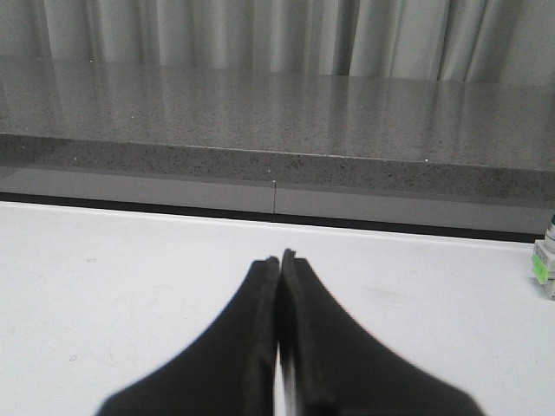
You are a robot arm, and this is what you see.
(1) depth from camera for the point at (113, 227)
No need to be exact.
Solution: 0.52 metres
(2) In this picture, how far from the camera is the point at (174, 225)? No need to be exact.
Solution: 0.53 metres
(3) What's the z-distance of the point at (411, 143) from the camera? No need to be exact.
Solution: 0.56 metres
(4) Which is nearer in depth, the point at (206, 42) or the point at (49, 377)?
Solution: the point at (49, 377)
(5) i need the depth for the point at (128, 39)
No need to be exact.
Solution: 1.12 metres
(6) Measure how far the point at (260, 398) and the point at (113, 227) are from each other. No need to be exact.
Solution: 0.50 metres
(7) Distance of the point at (260, 398) from the lens? No need to be exact.
Solution: 0.07 metres
